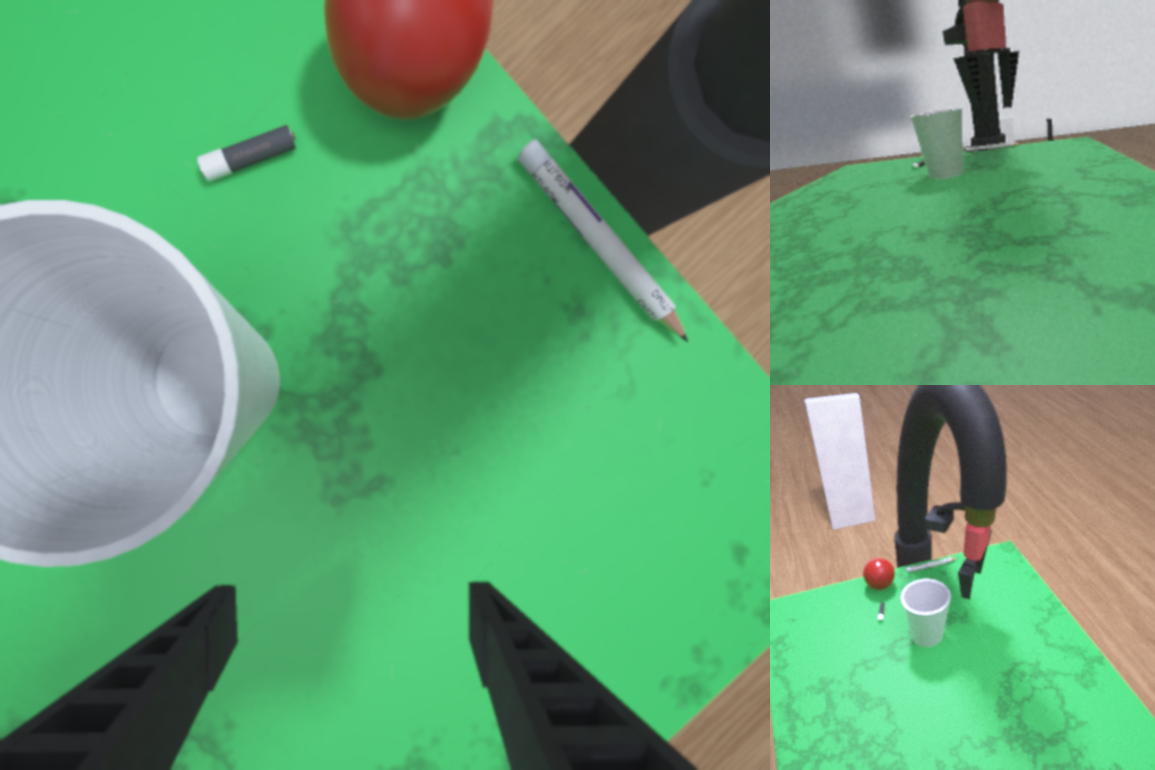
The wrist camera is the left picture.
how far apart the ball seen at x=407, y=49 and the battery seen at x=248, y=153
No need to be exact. Measured point to point, the ball seen at x=407, y=49 and the battery seen at x=248, y=153 are 83 mm apart.
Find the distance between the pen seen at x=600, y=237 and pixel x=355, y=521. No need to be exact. The direct distance between the pen seen at x=600, y=237 and pixel x=355, y=521 works out to 179 mm.
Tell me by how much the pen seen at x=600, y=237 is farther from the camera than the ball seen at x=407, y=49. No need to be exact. The depth gap between the ball seen at x=407, y=49 and the farther pen seen at x=600, y=237 is 47 mm.
